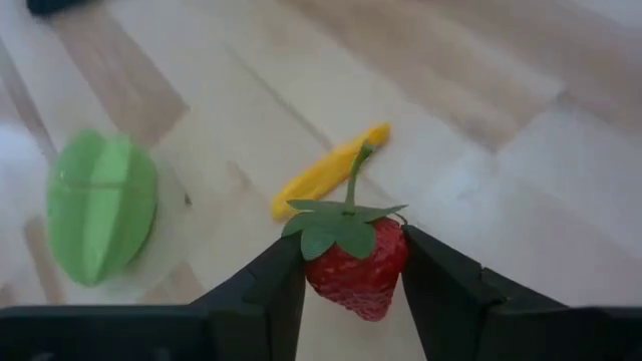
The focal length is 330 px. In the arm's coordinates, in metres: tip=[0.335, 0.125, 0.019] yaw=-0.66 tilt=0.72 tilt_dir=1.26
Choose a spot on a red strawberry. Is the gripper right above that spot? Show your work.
Red strawberry: at (353, 242)
Spot straight below the gripper: (354, 238)
Gap right in the image ~ 0.004 m
Gap up in the image ~ -0.003 m
Image right, in the arm's axes = (cos(yaw), sin(yaw)) = (cos(-0.66), sin(-0.66)) = (0.790, -0.613)
Image up, in the arm's axes = (-sin(yaw), cos(yaw)) = (0.613, 0.790)
Move = gap right * image right + gap up * image up = 0.004 * (0.790, -0.613) + (-0.003) * (0.613, 0.790) = (0.001, -0.005) m
New position = tip + move = (0.335, 0.125) + (0.001, -0.005) = (0.336, 0.120) m
Distance to move = sqrt(0.001**2 + (-0.005)**2) = 0.005 m
Lined up (within 0.02 m)? 0.005 < 0.02, so yes
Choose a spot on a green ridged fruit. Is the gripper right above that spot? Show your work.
Green ridged fruit: at (101, 187)
Spot straight below the gripper: (354, 238)
Gap right in the image ~ -0.124 m
Gap up in the image ~ 0.031 m
Image right, in the arm's axes = (cos(yaw), sin(yaw)) = (cos(-0.66), sin(-0.66)) = (0.790, -0.613)
Image up, in the arm's axes = (-sin(yaw), cos(yaw)) = (0.613, 0.790)
Move = gap right * image right + gap up * image up = -0.124 * (0.790, -0.613) + 0.031 * (0.613, 0.790) = (-0.079, 0.101) m
New position = tip + move = (0.335, 0.125) + (-0.079, 0.101) = (0.256, 0.226) m
Distance to move = sqrt((-0.079)**2 + 0.101**2) = 0.128 m
Lined up (within 0.02 m)? 0.128 >= 0.02, so no
